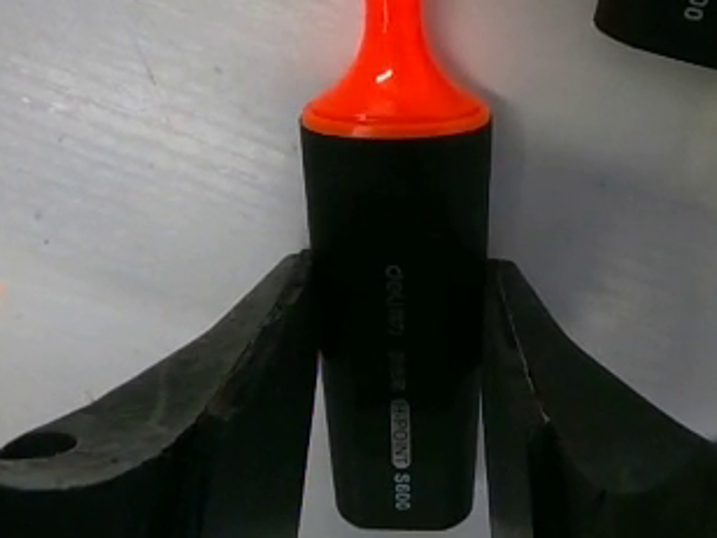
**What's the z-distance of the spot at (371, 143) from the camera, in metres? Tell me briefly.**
Around 0.123 metres.

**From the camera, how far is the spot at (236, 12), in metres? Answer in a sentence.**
It's roughly 0.134 metres from the lens.

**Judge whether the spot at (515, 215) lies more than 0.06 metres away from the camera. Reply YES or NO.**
YES

